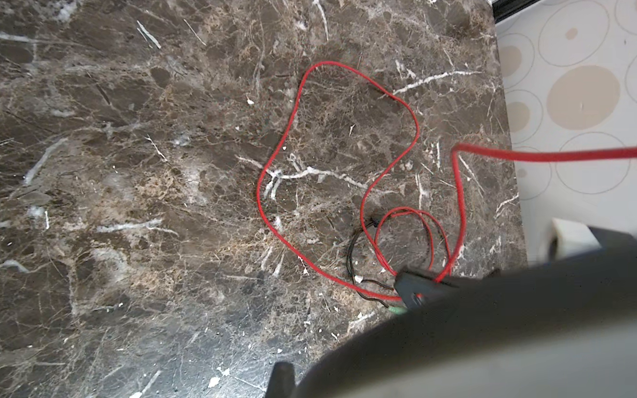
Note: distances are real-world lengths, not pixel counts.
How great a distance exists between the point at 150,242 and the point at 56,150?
3.72 inches

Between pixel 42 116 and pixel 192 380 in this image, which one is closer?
pixel 42 116

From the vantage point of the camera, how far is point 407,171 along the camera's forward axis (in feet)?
1.505

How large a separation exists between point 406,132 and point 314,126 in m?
0.158

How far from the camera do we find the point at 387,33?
0.460m

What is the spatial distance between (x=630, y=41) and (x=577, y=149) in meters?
0.173

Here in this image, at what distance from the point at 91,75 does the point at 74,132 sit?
1.82 inches

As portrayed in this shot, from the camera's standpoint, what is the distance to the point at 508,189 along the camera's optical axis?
2.018 ft

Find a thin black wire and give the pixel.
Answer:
(350,251)

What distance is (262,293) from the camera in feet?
1.047

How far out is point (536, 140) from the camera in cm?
67.0

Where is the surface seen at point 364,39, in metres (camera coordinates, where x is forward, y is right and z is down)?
(0.432, 0.061, -0.199)

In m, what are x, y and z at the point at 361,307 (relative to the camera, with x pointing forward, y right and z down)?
(0.390, 0.050, 0.122)

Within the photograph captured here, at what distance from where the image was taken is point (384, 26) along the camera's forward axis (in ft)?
1.498

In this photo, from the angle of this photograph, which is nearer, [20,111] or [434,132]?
[20,111]

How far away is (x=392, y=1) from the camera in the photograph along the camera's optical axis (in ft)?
1.546

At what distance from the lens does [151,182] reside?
0.885ft

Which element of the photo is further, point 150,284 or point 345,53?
point 345,53
